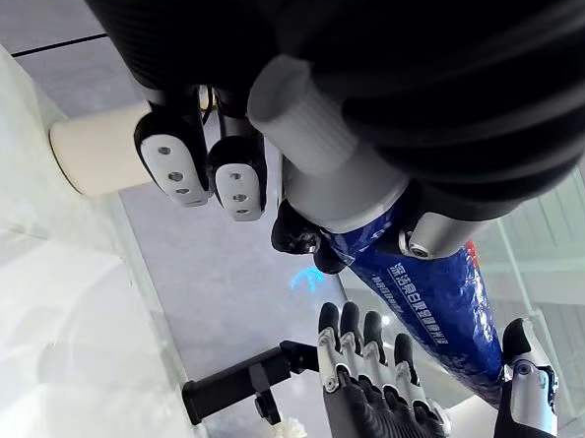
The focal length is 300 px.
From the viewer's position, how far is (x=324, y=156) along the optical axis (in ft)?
0.221

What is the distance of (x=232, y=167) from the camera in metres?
0.093

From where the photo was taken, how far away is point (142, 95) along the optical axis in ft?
1.798

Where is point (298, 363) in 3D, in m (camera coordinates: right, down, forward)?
(0.012, 0.276, 0.551)

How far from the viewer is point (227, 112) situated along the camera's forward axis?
90 mm

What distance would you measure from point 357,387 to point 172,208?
48.8 cm

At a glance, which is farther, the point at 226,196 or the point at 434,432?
the point at 434,432

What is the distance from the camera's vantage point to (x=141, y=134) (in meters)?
0.088

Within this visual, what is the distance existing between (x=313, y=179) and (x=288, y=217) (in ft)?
0.084

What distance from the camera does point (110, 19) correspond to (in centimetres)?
5.7

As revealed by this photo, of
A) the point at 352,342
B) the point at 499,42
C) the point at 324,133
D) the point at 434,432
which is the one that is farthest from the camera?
the point at 352,342

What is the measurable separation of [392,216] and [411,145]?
3.1 cm

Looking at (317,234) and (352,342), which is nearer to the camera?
(317,234)

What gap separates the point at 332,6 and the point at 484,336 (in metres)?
0.129

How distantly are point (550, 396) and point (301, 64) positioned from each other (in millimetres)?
157

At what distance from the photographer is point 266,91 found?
0.062 metres

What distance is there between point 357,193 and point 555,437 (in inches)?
5.18

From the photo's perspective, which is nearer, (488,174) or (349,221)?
(488,174)

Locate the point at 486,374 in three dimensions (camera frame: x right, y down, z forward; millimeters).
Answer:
(85, 68, 123)

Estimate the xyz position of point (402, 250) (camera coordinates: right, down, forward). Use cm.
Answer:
(3.4, 1.0, 9.1)

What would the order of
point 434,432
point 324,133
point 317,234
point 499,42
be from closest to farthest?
point 499,42 → point 324,133 → point 317,234 → point 434,432

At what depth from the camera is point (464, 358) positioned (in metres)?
0.119

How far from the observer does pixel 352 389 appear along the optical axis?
0.162m
